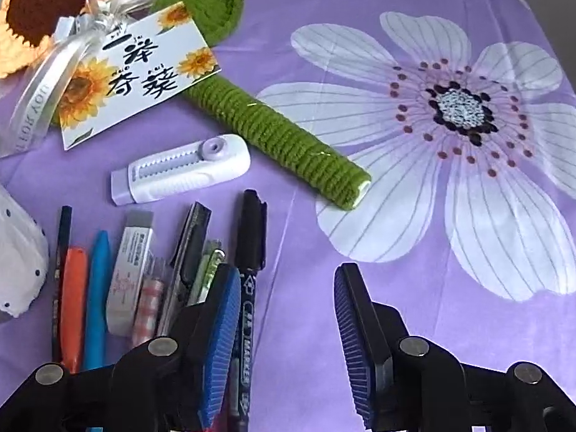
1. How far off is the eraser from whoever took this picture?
173 millimeters.
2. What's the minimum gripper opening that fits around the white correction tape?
27 millimeters.
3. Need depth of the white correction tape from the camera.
200 millimeters.
